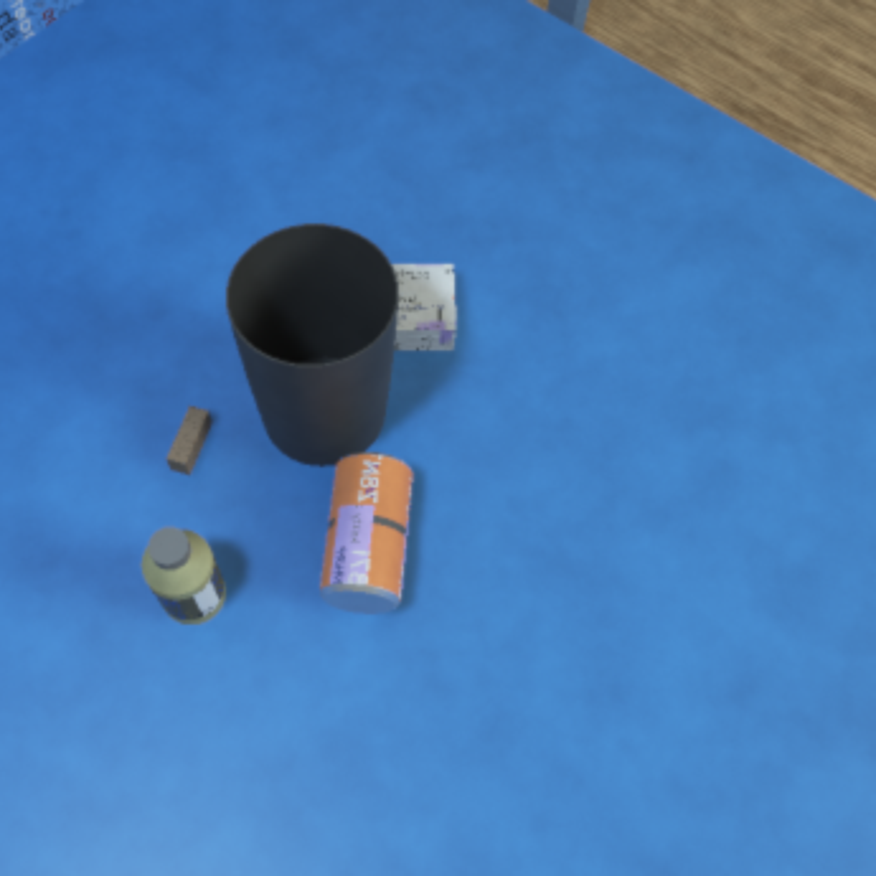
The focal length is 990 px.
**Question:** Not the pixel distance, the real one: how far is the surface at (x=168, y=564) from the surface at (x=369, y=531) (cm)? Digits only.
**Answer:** 16.1

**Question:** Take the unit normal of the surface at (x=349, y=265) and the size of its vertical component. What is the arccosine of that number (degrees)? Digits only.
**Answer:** 88

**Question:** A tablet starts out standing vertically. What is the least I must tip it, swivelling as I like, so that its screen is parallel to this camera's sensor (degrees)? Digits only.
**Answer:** 63

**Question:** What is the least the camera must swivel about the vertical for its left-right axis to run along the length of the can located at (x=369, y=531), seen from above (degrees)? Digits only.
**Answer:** 86

